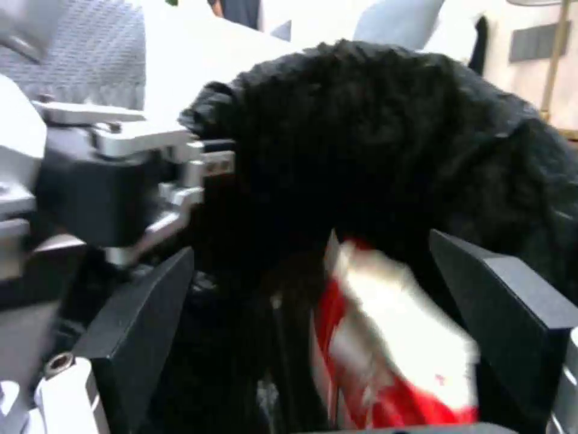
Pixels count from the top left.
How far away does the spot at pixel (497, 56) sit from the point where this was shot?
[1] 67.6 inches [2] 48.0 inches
[2] 48.0 inches
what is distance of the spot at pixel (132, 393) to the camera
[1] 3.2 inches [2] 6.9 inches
[1] 3.2 inches
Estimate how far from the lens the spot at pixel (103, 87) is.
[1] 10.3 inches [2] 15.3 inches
[2] 15.3 inches
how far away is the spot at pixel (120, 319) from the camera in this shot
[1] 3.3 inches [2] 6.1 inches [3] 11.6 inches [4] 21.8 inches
[1] 3.3 inches
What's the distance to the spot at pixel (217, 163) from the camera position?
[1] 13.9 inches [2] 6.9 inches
[2] 6.9 inches
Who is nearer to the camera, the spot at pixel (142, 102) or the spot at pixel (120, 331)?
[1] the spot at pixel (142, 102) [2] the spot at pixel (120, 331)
[2] the spot at pixel (120, 331)
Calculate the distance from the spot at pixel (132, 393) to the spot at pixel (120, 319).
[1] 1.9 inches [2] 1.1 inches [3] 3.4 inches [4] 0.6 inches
[4] 0.6 inches
